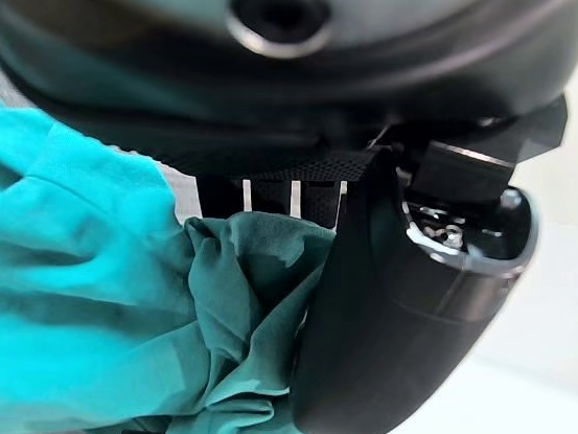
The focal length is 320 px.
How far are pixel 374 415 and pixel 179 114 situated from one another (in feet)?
0.269

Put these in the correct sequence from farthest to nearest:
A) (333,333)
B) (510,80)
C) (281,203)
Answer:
1. (281,203)
2. (333,333)
3. (510,80)

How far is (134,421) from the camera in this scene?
0.095 metres

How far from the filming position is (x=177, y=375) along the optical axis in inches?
3.44

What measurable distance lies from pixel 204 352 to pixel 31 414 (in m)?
0.057

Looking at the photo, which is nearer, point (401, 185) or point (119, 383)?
point (401, 185)

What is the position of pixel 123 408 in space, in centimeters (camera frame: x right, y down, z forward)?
(-4.7, 5.4, 8.9)

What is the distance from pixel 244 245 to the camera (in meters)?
0.090

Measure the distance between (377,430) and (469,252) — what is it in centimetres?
5.5

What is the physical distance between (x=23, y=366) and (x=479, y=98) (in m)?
0.138

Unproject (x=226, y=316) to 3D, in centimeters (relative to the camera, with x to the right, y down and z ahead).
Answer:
(-1.7, 2.7, 8.4)

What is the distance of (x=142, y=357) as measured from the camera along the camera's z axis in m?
0.090

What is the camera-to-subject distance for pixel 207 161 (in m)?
0.083

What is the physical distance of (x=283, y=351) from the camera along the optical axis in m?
0.084

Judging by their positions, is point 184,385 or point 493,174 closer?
point 493,174

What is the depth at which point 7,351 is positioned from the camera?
0.326 feet

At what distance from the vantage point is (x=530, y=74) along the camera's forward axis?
51 millimetres

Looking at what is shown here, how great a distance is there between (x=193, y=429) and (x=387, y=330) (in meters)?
0.066

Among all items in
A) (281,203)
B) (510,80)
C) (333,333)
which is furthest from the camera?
(281,203)

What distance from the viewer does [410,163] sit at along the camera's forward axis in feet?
0.215

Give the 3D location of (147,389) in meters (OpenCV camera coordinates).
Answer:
(-0.040, 0.049, 0.088)

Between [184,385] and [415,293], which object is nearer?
[415,293]

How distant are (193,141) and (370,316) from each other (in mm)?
51
